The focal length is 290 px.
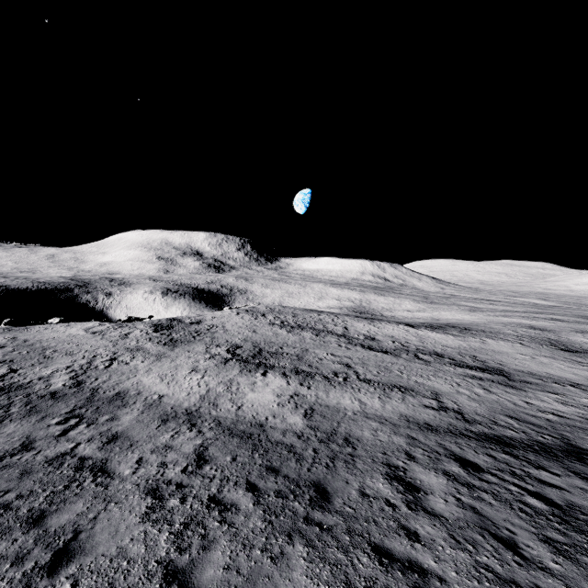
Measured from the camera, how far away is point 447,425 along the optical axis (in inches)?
552

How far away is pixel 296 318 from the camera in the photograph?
161ft

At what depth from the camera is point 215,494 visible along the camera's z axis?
7.82m

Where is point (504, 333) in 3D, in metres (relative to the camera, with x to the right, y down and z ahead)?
(35.10, 6.50, 48.94)

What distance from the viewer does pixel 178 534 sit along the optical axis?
638 centimetres

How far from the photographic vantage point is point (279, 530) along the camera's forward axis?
257 inches

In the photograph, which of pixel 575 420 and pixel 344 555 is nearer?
pixel 344 555

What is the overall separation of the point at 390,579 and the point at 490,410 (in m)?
14.0

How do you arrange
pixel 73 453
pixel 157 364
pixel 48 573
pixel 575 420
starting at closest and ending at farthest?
pixel 48 573, pixel 73 453, pixel 575 420, pixel 157 364

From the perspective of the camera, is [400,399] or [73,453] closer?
[73,453]

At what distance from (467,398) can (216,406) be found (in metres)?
15.0

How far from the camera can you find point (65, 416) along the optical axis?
13.0m

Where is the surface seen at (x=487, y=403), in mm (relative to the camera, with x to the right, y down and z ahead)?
(11399, 6471, 17328)

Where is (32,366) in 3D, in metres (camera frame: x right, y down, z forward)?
(-17.64, 4.87, 19.84)

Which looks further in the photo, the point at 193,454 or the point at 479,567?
the point at 193,454

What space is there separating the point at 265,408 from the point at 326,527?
28.5ft

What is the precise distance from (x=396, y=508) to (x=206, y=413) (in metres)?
9.78

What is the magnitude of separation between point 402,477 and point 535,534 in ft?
10.6

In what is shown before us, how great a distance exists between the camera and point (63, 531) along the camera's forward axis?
6.45m

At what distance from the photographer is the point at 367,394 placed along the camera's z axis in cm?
1784

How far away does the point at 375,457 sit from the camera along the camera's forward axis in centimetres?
1048

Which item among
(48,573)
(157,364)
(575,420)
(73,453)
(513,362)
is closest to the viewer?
(48,573)

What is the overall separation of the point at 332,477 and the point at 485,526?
12.9 ft
